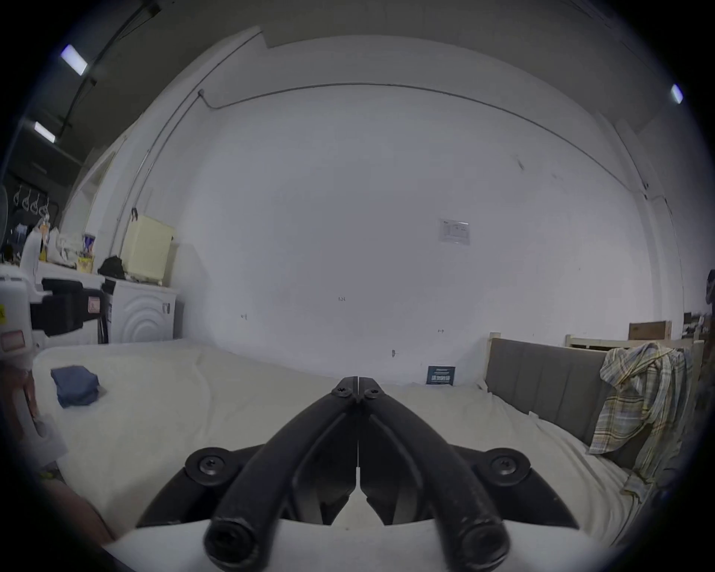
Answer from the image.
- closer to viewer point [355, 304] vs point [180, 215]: point [355, 304]
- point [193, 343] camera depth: 1.1 meters
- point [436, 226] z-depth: 1.3 meters
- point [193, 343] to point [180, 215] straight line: 1.3 meters
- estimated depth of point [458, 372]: 1.1 meters
